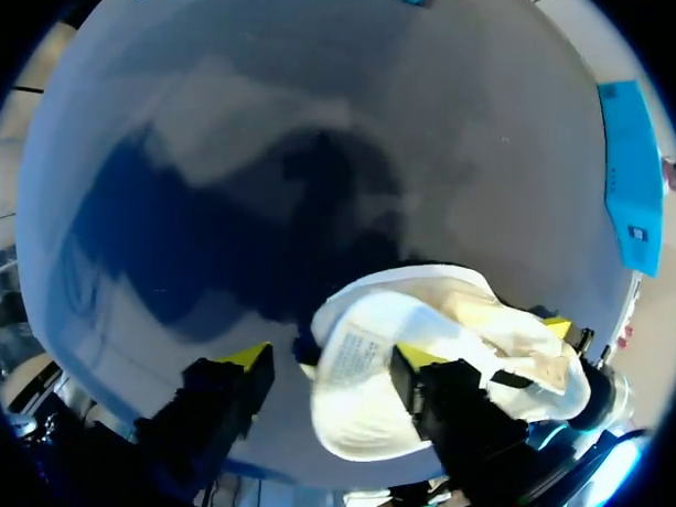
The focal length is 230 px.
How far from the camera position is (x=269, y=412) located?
0.185 metres

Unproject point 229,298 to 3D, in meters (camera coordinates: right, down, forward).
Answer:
(-0.078, 0.032, 0.153)

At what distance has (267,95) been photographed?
0.123 m

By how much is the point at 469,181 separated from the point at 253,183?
15.4cm

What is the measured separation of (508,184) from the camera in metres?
0.155

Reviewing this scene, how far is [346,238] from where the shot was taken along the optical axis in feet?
0.499

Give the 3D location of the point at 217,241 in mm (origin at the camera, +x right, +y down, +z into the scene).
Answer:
(-81, -8, 143)

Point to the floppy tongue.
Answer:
[356, 356]

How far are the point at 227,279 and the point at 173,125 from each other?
12.3 cm

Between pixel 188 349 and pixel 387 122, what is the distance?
23.8 cm

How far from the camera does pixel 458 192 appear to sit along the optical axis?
0.152 m

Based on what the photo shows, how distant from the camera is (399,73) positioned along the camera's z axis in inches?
4.97

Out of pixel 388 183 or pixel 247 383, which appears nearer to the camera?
pixel 247 383

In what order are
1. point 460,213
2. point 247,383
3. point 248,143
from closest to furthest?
point 247,383, point 248,143, point 460,213

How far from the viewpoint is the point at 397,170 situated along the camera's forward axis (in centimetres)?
14.4

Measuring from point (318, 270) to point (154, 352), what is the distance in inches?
7.20

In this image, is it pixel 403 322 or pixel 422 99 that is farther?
pixel 422 99

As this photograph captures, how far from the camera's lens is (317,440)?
20.2 cm
